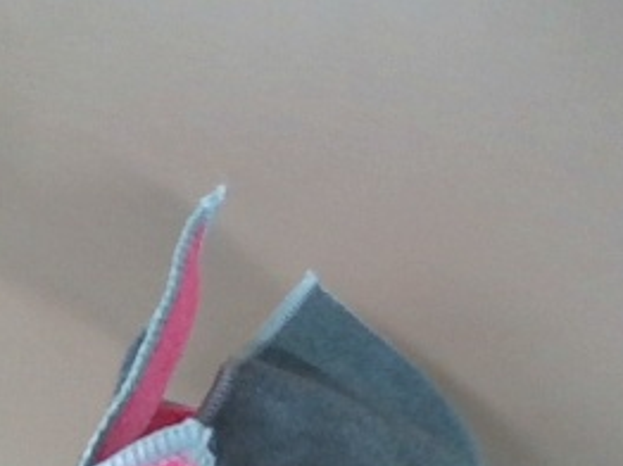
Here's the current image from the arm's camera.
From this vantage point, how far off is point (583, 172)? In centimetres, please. 45.0
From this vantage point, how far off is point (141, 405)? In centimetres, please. 22.8
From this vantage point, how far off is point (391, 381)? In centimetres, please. 46.3
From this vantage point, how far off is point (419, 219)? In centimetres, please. 46.3
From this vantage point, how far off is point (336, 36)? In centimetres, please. 45.5
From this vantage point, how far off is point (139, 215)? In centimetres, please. 48.0
